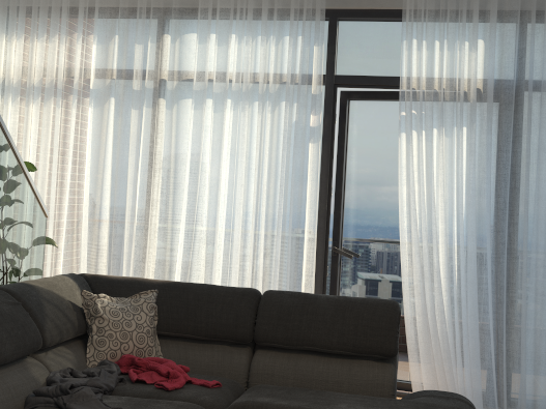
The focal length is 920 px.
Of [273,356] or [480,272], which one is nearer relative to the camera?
[273,356]

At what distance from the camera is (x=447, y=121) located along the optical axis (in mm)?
5756

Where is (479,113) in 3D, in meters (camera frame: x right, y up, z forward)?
(1.27, 0.57, 5.87)

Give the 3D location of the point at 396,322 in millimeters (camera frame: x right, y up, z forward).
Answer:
(548, -529, 4264)

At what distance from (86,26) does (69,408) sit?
11.6 feet

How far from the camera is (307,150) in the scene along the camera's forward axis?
6.05 meters

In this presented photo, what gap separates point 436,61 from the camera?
5898 mm

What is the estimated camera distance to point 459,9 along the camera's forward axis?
5777mm

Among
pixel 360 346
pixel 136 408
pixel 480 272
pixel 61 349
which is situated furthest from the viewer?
pixel 480 272

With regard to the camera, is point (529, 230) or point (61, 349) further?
point (529, 230)

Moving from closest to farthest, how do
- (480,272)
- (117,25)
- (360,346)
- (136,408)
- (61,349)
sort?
(136,408) < (61,349) < (360,346) < (480,272) < (117,25)

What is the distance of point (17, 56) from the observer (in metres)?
6.20

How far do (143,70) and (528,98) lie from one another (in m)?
2.49

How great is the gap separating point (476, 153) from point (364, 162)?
787 mm

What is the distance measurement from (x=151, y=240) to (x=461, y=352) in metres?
2.09

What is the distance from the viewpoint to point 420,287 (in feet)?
18.4

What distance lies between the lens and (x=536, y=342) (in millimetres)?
5704

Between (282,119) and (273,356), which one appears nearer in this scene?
(273,356)

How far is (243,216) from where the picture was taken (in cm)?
605

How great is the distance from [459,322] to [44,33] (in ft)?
10.9

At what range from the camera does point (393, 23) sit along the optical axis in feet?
20.2

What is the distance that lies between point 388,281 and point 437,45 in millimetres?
1583

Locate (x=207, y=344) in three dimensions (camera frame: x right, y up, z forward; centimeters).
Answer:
(-31, -65, 434)
